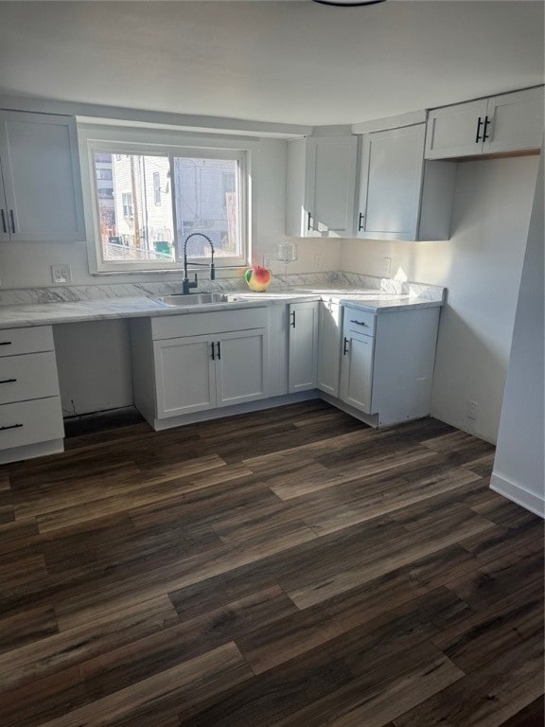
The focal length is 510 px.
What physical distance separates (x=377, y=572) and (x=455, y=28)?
7.07ft

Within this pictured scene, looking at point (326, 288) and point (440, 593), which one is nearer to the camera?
point (440, 593)

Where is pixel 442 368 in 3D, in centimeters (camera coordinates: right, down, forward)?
(126, 4, 379)

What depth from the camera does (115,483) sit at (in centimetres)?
296

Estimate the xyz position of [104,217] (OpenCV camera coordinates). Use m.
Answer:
(-1.23, -1.07, 3.73)

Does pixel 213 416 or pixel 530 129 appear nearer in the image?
pixel 530 129

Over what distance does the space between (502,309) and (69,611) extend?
9.60 feet

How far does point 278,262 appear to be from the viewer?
4430 mm

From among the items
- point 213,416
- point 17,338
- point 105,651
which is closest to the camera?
point 105,651

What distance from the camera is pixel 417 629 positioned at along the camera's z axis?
193 cm

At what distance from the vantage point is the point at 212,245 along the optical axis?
13.3ft

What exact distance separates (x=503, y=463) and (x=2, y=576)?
8.36 feet

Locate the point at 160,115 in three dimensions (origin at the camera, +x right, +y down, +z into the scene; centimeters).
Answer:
(-75, -165, 339)

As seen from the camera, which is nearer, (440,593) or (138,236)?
(440,593)

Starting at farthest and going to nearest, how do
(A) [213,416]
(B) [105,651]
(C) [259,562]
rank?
(A) [213,416] → (C) [259,562] → (B) [105,651]

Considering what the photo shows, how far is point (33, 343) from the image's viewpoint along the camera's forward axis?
303 cm

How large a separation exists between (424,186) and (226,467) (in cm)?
225

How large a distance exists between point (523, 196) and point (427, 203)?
60cm

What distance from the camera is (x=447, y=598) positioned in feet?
6.82

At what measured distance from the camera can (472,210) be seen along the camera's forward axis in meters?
3.38

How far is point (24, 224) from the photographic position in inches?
124

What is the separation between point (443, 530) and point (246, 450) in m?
1.36

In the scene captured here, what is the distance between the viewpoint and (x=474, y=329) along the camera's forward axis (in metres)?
3.48
